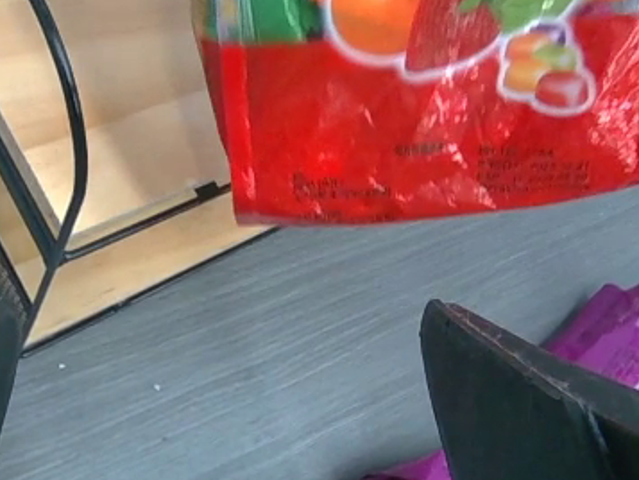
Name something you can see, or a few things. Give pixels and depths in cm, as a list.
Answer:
- red bag (446,6): 18.8 cm

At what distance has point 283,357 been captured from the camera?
1.458 feet

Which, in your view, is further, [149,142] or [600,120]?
[149,142]

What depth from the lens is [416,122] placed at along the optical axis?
0.199 meters

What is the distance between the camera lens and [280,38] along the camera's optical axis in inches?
7.23

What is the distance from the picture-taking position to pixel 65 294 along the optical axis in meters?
0.374

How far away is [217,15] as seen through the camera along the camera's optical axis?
0.179 m

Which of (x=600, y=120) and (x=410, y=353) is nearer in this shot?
(x=600, y=120)

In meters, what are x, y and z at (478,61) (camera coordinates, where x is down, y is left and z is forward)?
(-0.048, -0.043, 0.195)

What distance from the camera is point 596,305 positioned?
0.571 meters

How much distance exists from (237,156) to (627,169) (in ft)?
0.370

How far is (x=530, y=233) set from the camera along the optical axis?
23.39 inches

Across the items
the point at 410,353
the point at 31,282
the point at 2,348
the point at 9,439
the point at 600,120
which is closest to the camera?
the point at 2,348

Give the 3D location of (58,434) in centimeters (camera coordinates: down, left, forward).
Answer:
(10.4, 13.9, 36.2)

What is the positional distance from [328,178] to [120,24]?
0.433 ft

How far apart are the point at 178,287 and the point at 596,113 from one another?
0.282 metres

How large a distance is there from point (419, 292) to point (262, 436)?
163 mm

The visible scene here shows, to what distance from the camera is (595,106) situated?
205 mm
